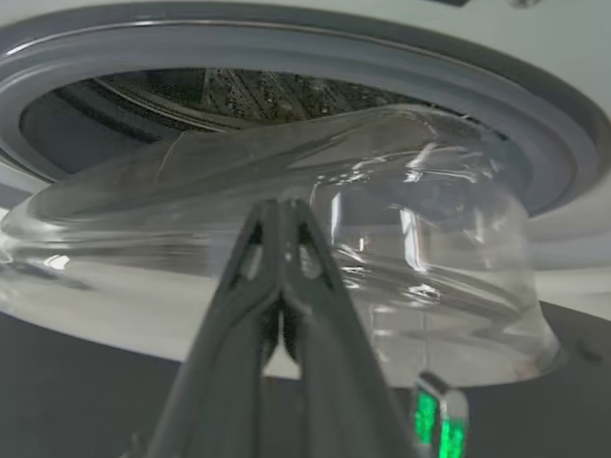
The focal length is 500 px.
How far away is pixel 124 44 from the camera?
0.146 metres

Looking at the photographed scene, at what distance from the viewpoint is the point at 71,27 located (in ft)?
0.461

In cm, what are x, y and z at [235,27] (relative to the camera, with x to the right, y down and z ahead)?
(-2.0, -5.8, 13.8)

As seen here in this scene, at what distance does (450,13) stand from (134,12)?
8.5 centimetres

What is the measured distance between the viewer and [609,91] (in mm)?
157

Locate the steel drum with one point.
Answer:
(236, 94)

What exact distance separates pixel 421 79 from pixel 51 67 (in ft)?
0.394

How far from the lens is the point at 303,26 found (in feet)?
0.449

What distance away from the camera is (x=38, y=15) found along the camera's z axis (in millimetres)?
135

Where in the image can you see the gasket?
(277, 39)

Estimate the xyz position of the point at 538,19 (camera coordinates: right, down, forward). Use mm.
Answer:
(57, -52, 124)

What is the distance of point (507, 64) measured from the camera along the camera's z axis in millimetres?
148

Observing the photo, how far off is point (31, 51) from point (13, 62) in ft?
0.038

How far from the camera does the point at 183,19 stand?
0.444 ft

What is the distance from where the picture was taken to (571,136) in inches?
7.33

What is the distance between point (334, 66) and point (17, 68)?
107 mm
